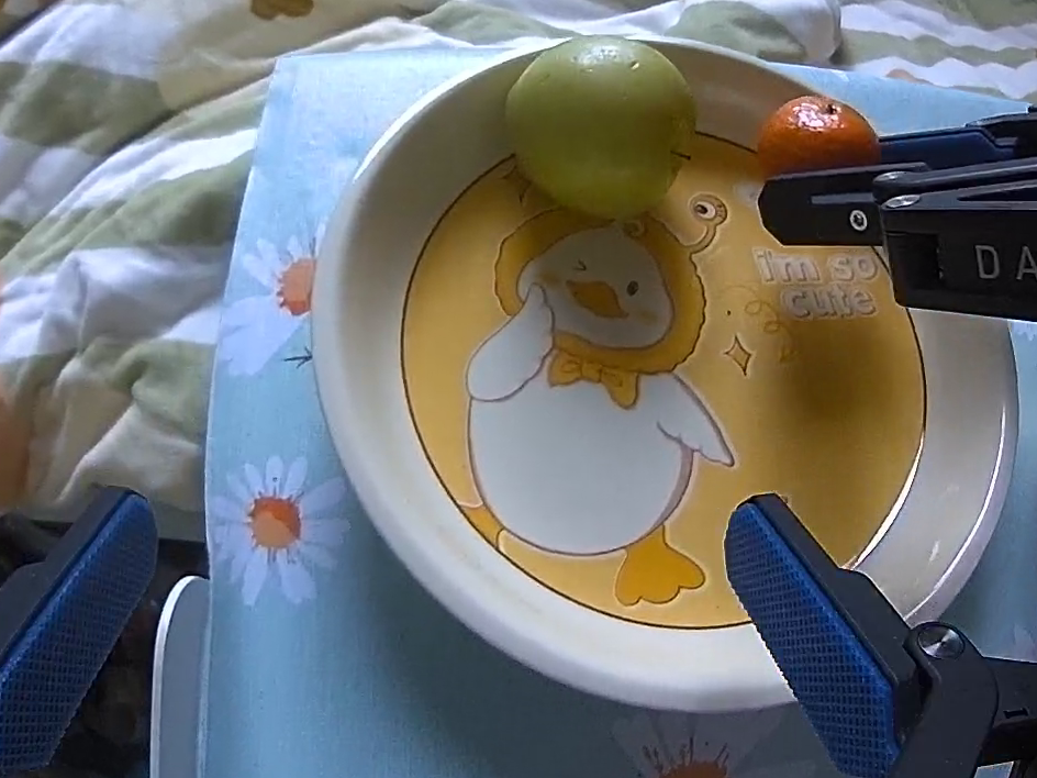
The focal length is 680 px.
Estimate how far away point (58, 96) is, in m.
0.479
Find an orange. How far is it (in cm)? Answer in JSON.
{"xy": [812, 132], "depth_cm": 16.0}
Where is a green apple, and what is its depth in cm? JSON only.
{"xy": [599, 117], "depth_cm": 17.3}
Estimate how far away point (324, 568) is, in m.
0.159
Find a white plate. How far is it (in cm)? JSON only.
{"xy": [934, 529], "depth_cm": 13.6}
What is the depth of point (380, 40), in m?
0.537
